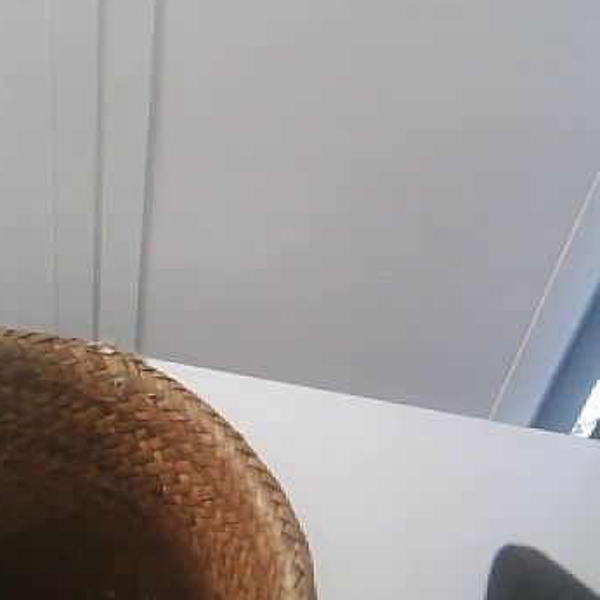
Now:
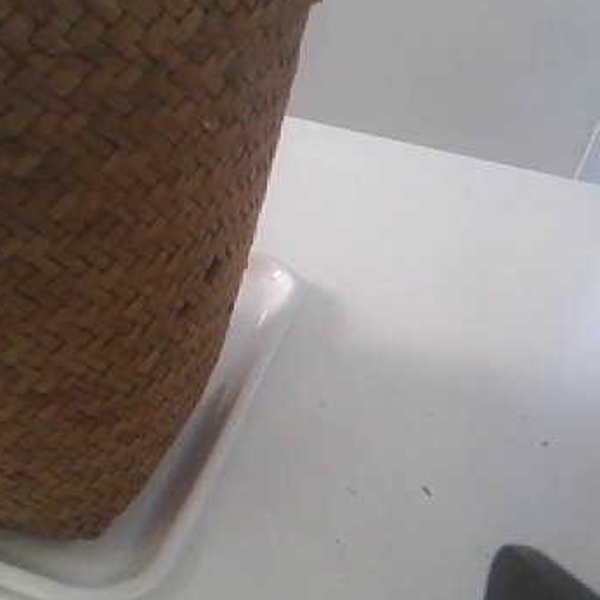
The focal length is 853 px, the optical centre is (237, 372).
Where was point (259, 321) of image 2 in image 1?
out of view
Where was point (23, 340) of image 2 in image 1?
out of view
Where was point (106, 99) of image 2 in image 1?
out of view
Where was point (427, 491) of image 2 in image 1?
out of view
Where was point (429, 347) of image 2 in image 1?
out of view
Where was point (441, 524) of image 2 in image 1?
out of view
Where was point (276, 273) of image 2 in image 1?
out of view
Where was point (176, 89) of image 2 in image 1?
out of view
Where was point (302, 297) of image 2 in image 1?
out of view
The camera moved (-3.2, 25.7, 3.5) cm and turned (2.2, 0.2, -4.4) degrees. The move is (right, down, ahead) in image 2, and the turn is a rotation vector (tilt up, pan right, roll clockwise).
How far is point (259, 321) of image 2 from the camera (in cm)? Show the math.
Same point in image 1: out of view, so can't triangulate
Depth ≈ 46.3 cm
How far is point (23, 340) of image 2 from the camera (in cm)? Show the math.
Same point in image 1: out of view, so can't triangulate
Depth ≈ 24.2 cm
